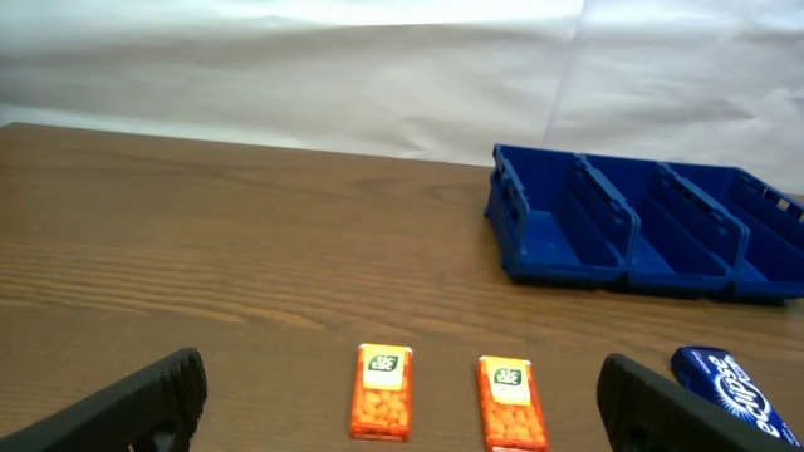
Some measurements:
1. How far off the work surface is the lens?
around 245 mm
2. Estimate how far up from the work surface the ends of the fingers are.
around 163 mm
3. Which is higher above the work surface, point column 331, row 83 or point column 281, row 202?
point column 331, row 83
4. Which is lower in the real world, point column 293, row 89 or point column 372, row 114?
point column 372, row 114
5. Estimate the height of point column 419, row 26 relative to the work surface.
around 184 mm
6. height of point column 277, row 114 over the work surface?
around 51 mm
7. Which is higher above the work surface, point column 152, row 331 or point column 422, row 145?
point column 422, row 145
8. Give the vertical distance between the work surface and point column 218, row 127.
around 23 mm
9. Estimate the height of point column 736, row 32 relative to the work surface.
around 213 mm
